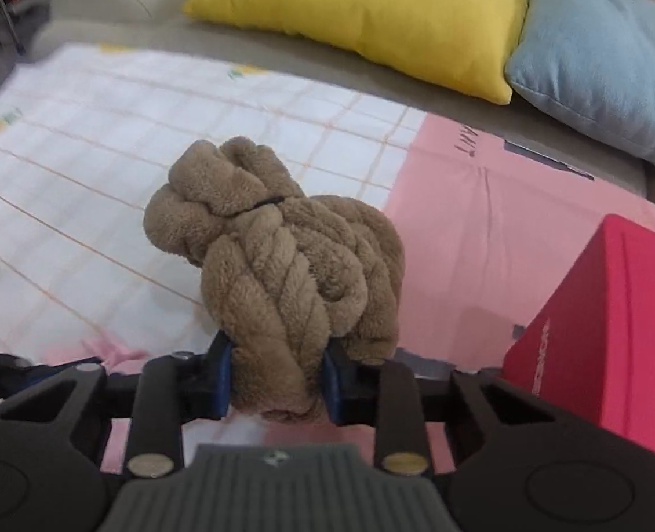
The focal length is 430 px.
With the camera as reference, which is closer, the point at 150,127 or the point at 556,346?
the point at 556,346

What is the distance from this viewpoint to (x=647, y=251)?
0.474ft

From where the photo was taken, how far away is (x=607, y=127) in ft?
1.190

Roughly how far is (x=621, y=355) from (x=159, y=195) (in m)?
0.181

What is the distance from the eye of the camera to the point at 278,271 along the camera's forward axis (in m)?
0.137

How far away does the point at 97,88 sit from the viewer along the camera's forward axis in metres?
0.417

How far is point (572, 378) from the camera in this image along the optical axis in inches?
5.50

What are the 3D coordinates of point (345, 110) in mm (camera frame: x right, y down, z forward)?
(19, -147, 394)

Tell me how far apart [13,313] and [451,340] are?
290 millimetres

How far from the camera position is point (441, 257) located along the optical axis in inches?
11.56

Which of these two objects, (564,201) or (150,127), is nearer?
(564,201)

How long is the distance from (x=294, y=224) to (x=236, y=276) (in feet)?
0.100

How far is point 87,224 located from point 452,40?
37.8 cm

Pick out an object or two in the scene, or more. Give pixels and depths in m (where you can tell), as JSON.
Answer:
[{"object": "red box", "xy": [635, 364], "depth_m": 0.115}, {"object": "brown knotted plush rope toy", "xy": [279, 265]}]

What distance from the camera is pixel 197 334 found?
0.812ft

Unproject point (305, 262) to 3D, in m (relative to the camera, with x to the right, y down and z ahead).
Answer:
(-0.007, -0.001, 0.144)

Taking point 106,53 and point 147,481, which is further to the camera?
point 106,53

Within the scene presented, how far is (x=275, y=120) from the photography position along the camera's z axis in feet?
1.241
